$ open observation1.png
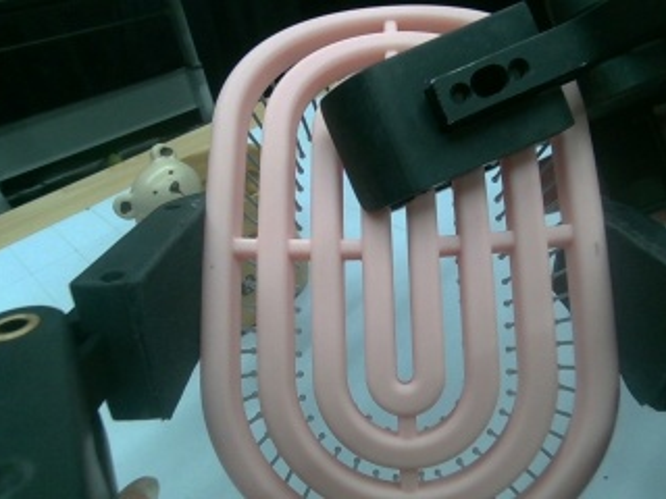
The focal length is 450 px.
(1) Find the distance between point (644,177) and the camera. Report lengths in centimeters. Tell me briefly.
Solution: Around 11.6 centimetres.
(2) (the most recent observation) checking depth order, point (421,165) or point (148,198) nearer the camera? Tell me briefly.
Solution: Closer: point (421,165)
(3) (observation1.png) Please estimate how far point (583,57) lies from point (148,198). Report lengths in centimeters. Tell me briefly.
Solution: ~16.5 centimetres
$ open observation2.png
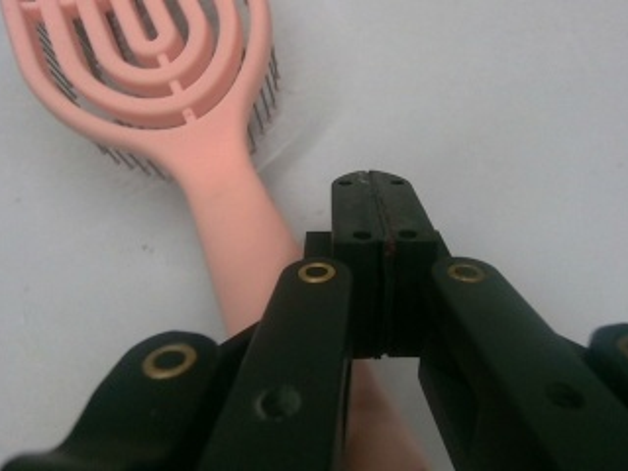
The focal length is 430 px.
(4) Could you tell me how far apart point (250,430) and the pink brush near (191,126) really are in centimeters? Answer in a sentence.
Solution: The distance is about 9.2 centimetres.
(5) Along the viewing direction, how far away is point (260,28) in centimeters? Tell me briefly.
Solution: Around 12.4 centimetres.
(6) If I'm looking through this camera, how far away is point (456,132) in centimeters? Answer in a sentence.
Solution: It's roughly 13.6 centimetres from the lens.
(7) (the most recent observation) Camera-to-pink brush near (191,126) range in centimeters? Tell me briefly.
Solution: 12.0 centimetres from the camera.
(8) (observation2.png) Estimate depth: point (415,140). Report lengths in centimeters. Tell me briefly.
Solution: 13.8 centimetres or so.
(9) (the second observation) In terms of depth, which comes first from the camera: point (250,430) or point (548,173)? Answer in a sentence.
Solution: It's point (250,430).
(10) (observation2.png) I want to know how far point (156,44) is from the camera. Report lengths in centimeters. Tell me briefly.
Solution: Depth: 12.7 centimetres.
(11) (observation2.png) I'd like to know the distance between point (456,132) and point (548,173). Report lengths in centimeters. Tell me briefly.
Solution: 3.1 centimetres
